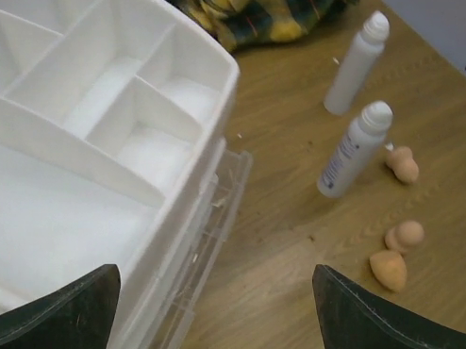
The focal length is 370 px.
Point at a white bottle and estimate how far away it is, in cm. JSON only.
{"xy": [366, 48], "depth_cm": 49.6}
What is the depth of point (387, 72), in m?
0.67
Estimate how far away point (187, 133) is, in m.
0.28
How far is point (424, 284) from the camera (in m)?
0.49
